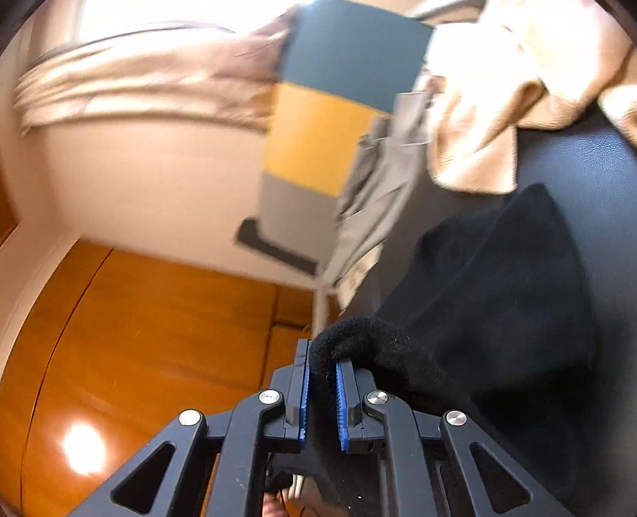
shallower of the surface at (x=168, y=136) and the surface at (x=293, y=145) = The surface at (x=293, y=145)
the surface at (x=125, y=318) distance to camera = 1.223 metres
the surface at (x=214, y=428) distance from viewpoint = 0.060 metres
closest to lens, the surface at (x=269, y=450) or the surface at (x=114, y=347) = The surface at (x=269, y=450)
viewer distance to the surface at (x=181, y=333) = 1.300 metres
